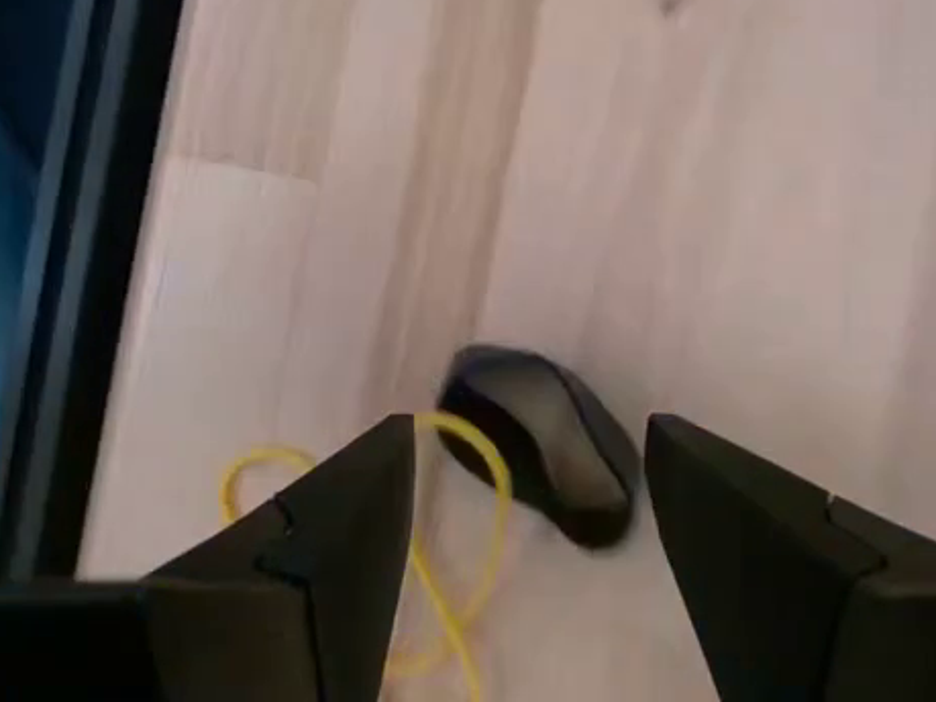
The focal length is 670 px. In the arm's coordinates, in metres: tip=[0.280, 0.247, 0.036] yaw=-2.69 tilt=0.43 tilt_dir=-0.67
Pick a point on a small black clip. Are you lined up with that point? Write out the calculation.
Small black clip: pixel (539, 447)
Where the gripper would land: (553, 428)
Error right in the picture ≈ -0.003 m
Error up in the picture ≈ -0.004 m
Picture right, in the arm's axes = (cos(yaw), sin(yaw)) = (cos(-2.69), sin(-2.69)) = (-0.900, -0.436)
Picture up, in the arm's axes = (-sin(yaw), cos(yaw)) = (0.436, -0.900)
Move = error right · picture right + error up · picture up = -0.003 · (-0.900, -0.436) + (-0.004) · (0.436, -0.900) = (0.001, 0.005) m
Target = tip + move = (0.280, 0.247) + (0.001, 0.005) = (0.281, 0.252) m
Length of the move = √(0.001² + 0.005²) = 0.005 m
Lined up (within 0.02 m)? 0.005 < 0.02, so yes
